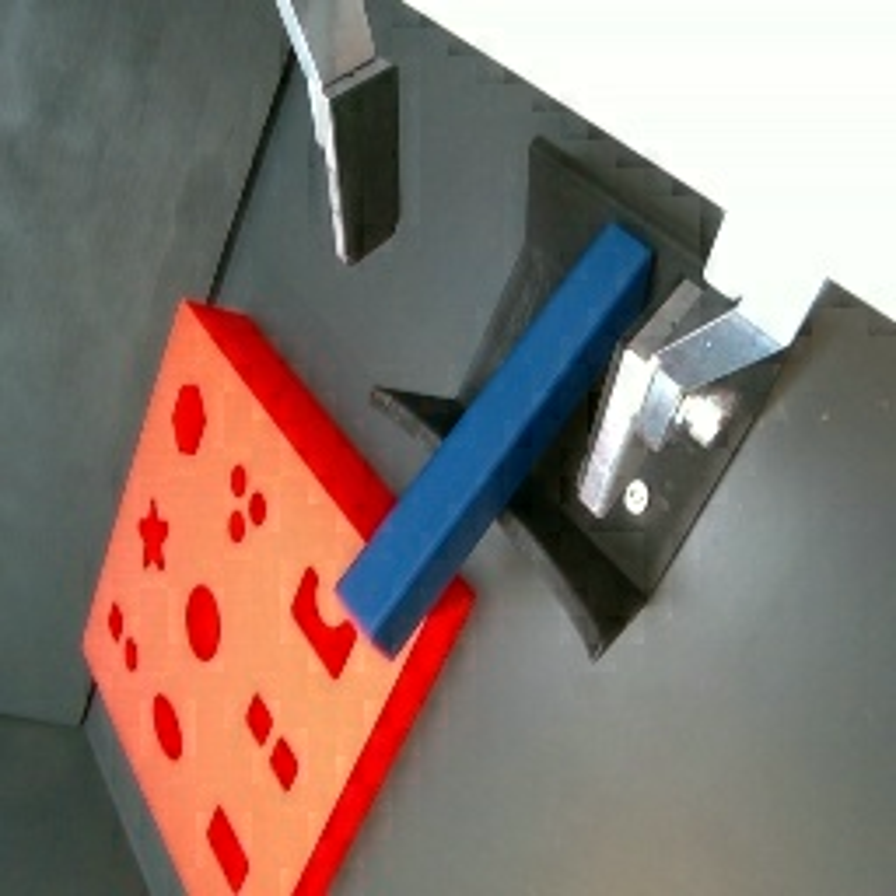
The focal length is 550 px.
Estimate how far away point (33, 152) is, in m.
0.35
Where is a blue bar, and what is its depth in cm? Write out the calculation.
Position in the image: (397, 579)
Edge pixels: (465, 411), (533, 461)
Apparent size = √((533 − 465)² + (461 − 411)²) = 84 px
True size ≈ 3.0 cm
Distance = focal length × true size / apparent size = 550 × 3.0 / 84 = 19.6 cm
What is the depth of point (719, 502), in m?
0.23
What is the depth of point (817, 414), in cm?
21.1
